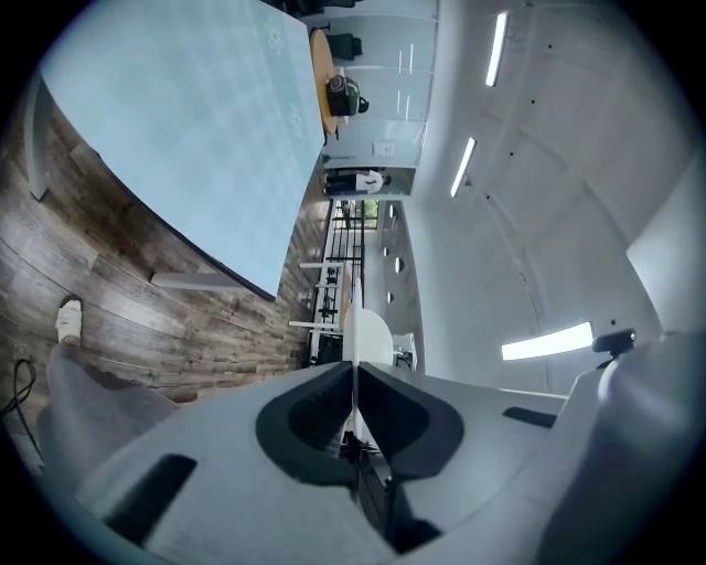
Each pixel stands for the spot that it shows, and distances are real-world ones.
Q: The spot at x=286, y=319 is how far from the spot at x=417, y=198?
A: 4.45 m
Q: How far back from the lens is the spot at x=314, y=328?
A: 2.98 m
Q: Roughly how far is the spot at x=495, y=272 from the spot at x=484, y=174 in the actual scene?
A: 2.04 m
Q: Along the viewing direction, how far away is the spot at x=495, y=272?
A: 2.74 m
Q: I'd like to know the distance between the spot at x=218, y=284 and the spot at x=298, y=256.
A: 2.07 m
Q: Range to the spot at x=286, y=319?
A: 2.07 m
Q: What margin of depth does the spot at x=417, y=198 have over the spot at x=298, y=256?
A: 1.75 m
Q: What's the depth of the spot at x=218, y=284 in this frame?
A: 0.46 m
